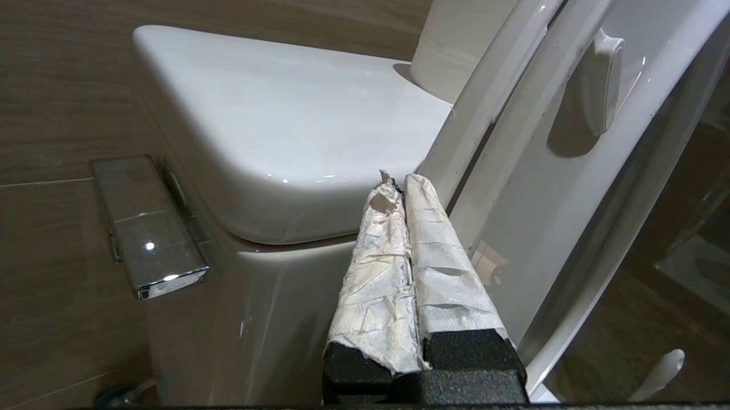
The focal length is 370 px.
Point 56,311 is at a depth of 37.7 centimeters.
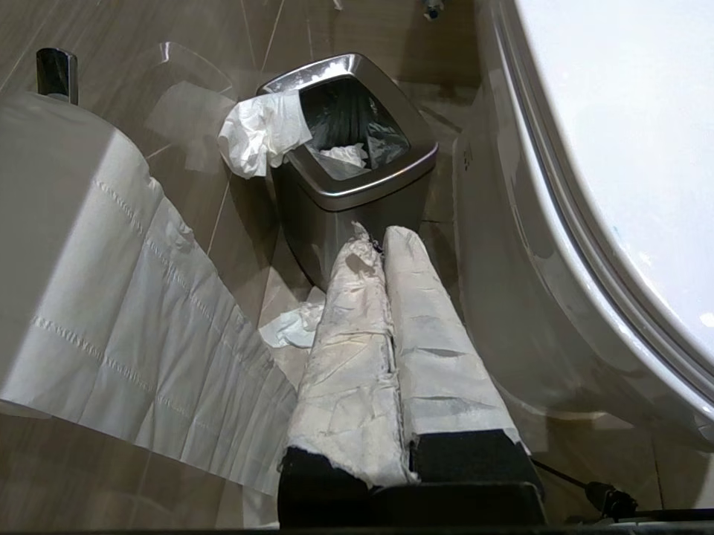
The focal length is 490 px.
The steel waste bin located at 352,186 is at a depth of 54.9 centimeters.
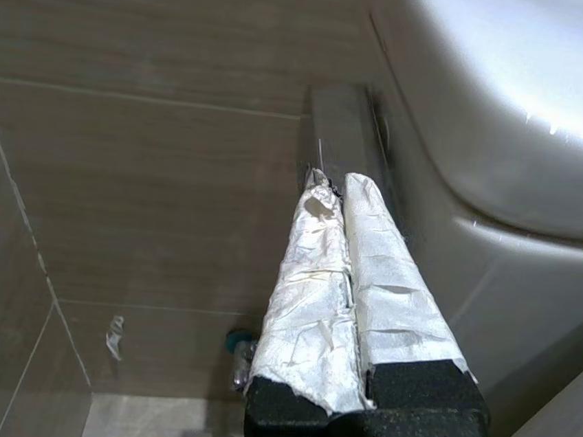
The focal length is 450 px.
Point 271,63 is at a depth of 34.7 centimeters.
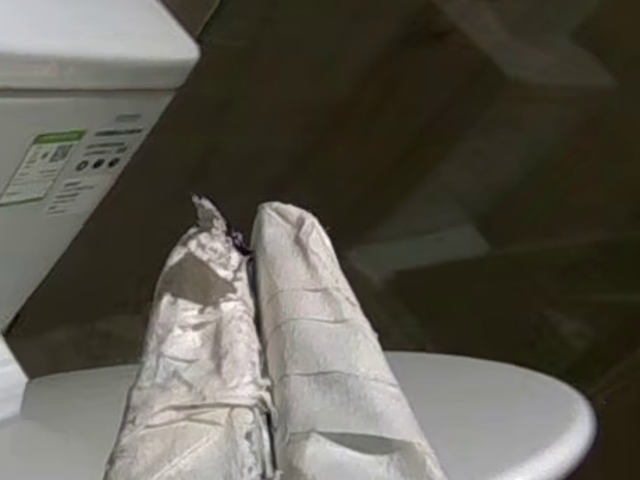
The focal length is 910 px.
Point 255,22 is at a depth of 105.1 centimeters.
